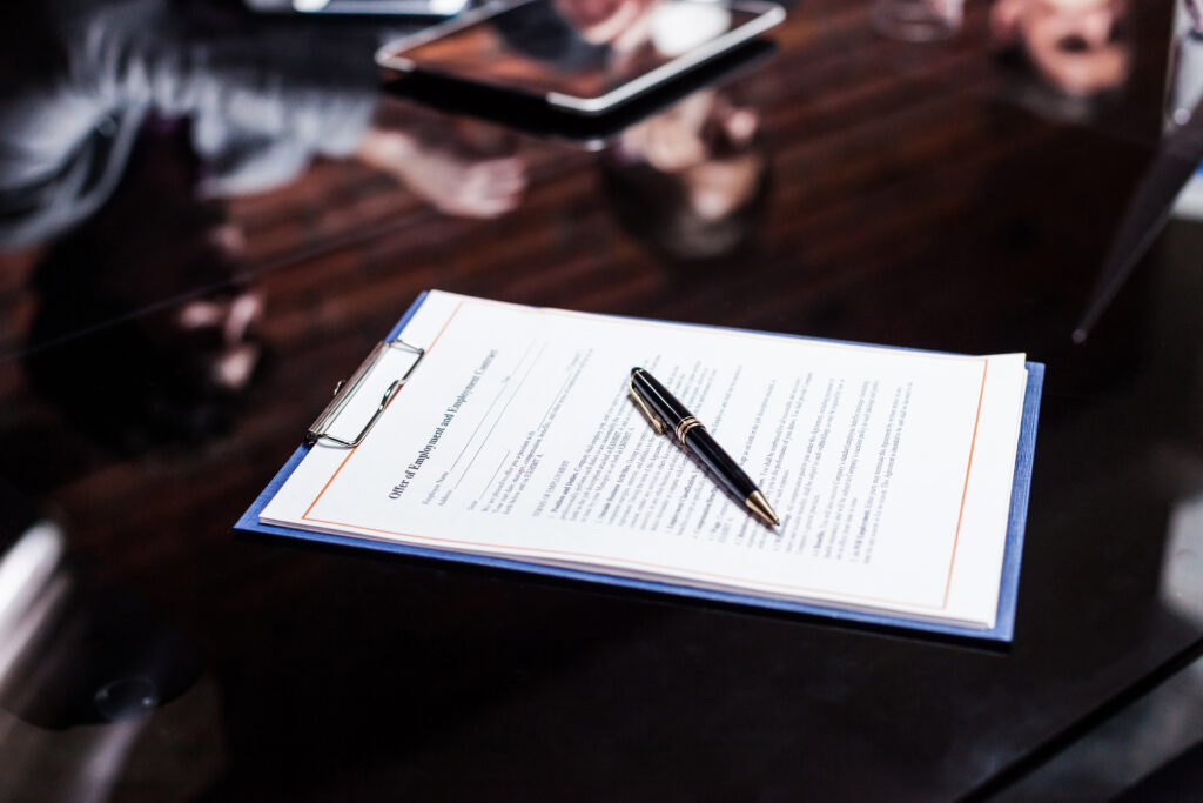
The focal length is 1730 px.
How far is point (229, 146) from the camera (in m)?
1.073
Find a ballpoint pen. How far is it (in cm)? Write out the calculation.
Location: (696, 441)
Opposite edges: (631, 369), (779, 522)
Span in pixels = √((779 − 631)² + (522 − 369)²) = 213 px
Real span ≈ 8.9 cm
Distance = focal length × real span ÷ span in pixels = 1730 × 8.9 ÷ 213 = 72.3 cm
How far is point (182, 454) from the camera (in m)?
0.782
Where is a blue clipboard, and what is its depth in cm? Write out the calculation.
Location: (704, 594)
Opposite edges: (235, 528), (1022, 546)
Span in pixels = √((1022 − 235)² + (546 − 528)²) = 787 px
Real span ≈ 31.2 cm
Distance = focal length × real span ÷ span in pixels = 1730 × 31.2 ÷ 787 = 68.6 cm
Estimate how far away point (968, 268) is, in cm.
85.9
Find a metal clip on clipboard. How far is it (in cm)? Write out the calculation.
Location: (350, 392)
Opposite edges: (307, 446), (410, 343)
Span in pixels = √((410 − 307)² + (446 − 343)²) = 146 px
Real span ≈ 6.5 cm
Distance = focal length × real span ÷ span in pixels = 1730 × 6.5 ÷ 146 = 77.0 cm
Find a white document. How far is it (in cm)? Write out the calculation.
Location: (645, 502)
Opposite edges: (314, 448), (1006, 484)
Span in pixels = √((1006 − 314)² + (484 − 448)²) = 693 px
Real span ≈ 29.0 cm
Distance = focal length × real span ÷ span in pixels = 1730 × 29.0 ÷ 693 = 72.4 cm
